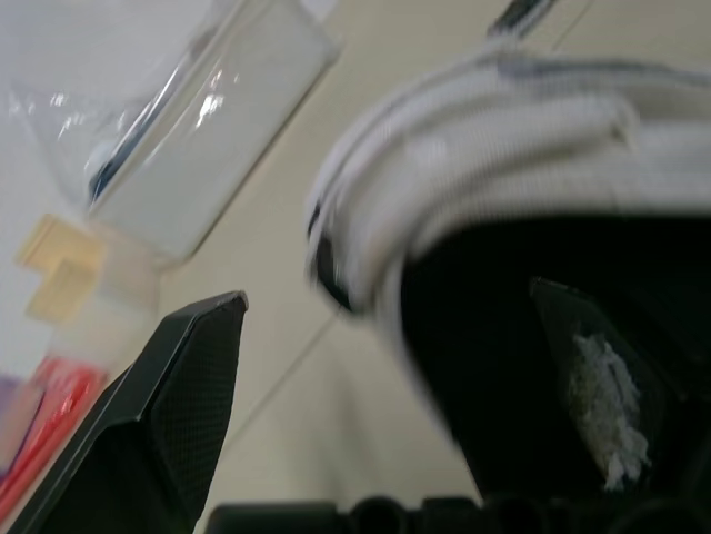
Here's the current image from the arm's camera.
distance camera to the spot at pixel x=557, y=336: 0.086 metres
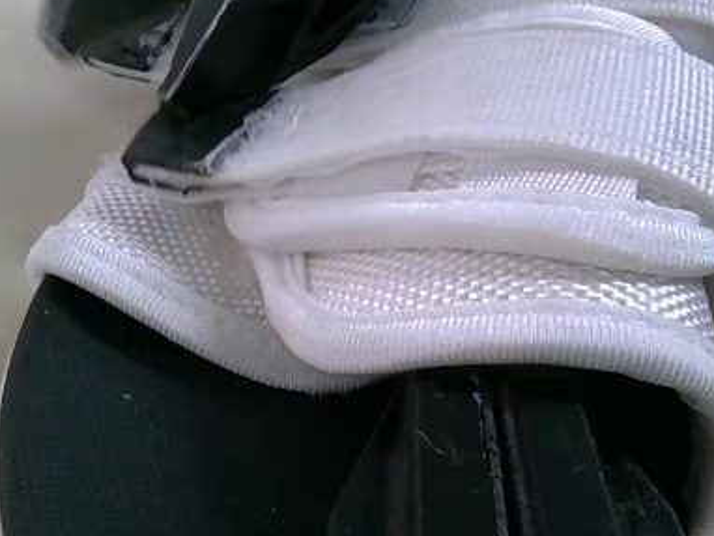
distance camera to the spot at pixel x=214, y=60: 0.116 metres
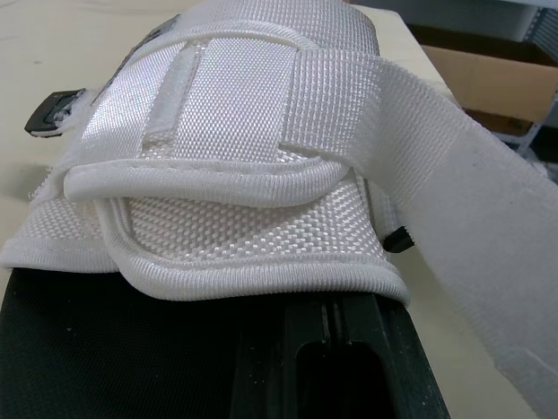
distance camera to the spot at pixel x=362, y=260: 0.066 metres
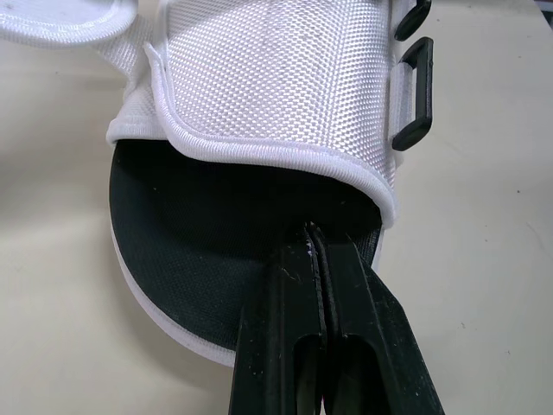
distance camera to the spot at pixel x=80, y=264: 0.134 metres
